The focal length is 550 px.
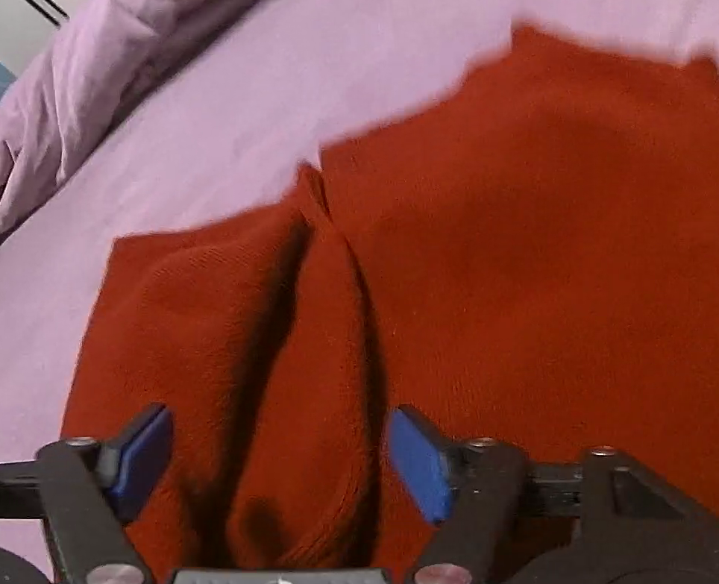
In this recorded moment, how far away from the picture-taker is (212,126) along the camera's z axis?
1.665 feet

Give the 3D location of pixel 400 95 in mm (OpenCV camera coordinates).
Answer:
(28, -120, 330)

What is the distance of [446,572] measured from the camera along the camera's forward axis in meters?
0.060

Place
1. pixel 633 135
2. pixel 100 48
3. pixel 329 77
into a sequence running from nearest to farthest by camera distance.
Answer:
pixel 633 135, pixel 329 77, pixel 100 48

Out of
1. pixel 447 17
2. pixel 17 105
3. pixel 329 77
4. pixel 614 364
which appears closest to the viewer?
pixel 614 364

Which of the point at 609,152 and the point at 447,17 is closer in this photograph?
the point at 609,152

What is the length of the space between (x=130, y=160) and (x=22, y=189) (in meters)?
0.392

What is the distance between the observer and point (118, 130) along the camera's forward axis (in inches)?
30.54

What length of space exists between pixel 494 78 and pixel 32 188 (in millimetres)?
897

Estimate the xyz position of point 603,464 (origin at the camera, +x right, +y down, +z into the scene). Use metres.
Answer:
(0.044, 0.030, 0.088)

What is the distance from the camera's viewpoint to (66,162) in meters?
0.831

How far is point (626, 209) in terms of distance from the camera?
0.532 feet

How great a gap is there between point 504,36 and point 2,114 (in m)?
0.968

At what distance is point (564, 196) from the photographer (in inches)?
7.18

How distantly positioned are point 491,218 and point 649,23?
153 mm

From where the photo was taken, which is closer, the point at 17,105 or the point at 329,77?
the point at 329,77

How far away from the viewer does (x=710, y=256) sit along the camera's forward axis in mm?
134

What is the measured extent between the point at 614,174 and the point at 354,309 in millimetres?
102

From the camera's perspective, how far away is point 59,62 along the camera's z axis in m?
0.768

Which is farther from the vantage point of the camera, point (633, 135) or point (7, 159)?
point (7, 159)

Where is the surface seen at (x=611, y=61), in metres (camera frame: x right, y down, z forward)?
(0.110, -0.095, 0.205)

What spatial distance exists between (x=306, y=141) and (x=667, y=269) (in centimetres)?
27.9

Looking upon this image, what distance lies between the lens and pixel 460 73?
0.996 feet
